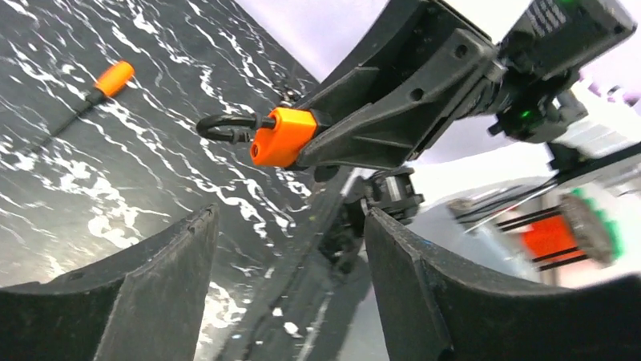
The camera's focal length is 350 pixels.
If each object's y is its pixel distance from the top edge of the image, which is nearer zero, the orange-handled screwdriver near (112, 79) or the padlock near (282, 135)?
Answer: The orange-handled screwdriver
If the picture were rotated 90 degrees to the right, would the padlock near (282, 135) sit below or above the orange-handled screwdriver near (112, 79)?
Answer: Below
If the image is split into two equal columns numbered 0 and 1 from the right, which holds the orange-handled screwdriver near (112, 79), column 1 or column 0?
Answer: Column 1
If a photographer sorted just the orange-handled screwdriver near (112, 79) and the padlock near (282, 135) into near and far layers, would the orange-handled screwdriver near (112, 79) go in the foreground or the background?
Answer: The background
